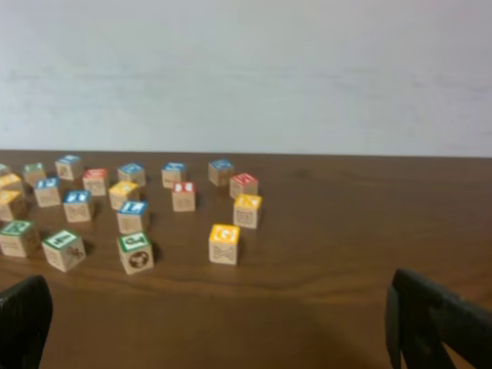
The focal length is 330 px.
Is the green-edged cube at pixel <64, 246> to the gripper's left or to its right?
[A] right [B] left
Answer: B
How far is the yellow block at pixel <224, 234> laterally from where the fingertips are (mm)?
Answer: right by 10 millimeters
How far is it from the fingertips to the green block at pixel <136, 241>?
[A] 1062 millimeters [B] 2101 millimeters [C] 271 millimeters [D] 537 millimeters
Answer: C
Is the gripper going to be short of the green-edged cube at pixel <64, 246> even after moving 450 millimeters in the direction it points?
[A] Yes [B] No
Answer: B
Please report the distance between the lens and the yellow block at pixel <224, 234>.
[A] 170 millimeters [B] 359 millimeters [C] 247 millimeters [D] 117 millimeters
Answer: B
